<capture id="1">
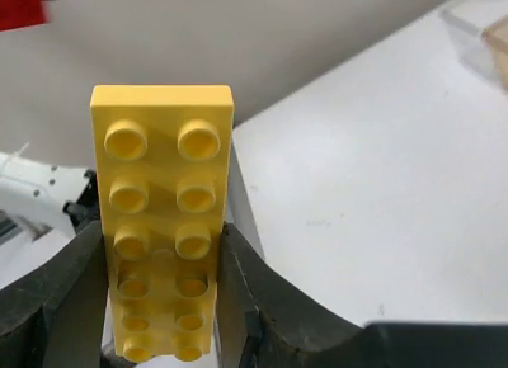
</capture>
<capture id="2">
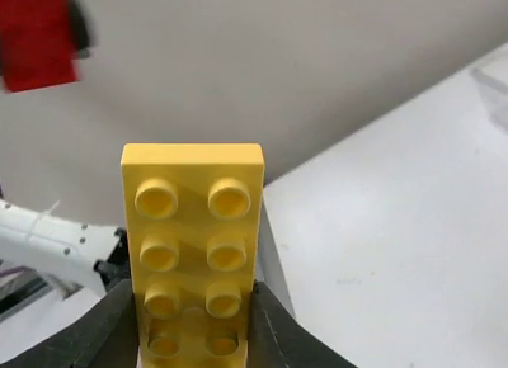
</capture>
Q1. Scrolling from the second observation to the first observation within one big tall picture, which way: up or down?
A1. Down.

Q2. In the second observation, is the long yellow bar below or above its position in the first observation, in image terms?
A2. Below.

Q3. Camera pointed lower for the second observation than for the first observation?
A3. No.

